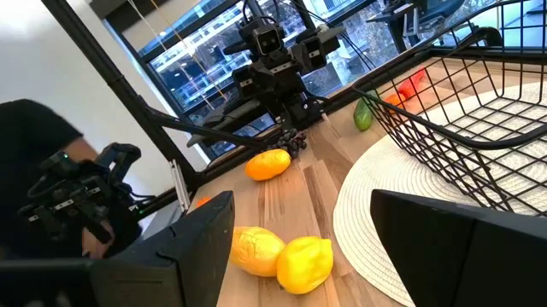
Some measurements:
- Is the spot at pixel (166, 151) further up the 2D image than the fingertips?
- Yes.
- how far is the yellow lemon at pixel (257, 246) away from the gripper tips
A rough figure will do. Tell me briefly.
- Approximately 25 cm.
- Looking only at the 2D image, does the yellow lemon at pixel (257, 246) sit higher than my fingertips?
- No.
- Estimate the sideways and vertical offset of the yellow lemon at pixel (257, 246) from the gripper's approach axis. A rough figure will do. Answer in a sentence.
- It's 4 cm to the left and 17 cm down in the gripper's frame.
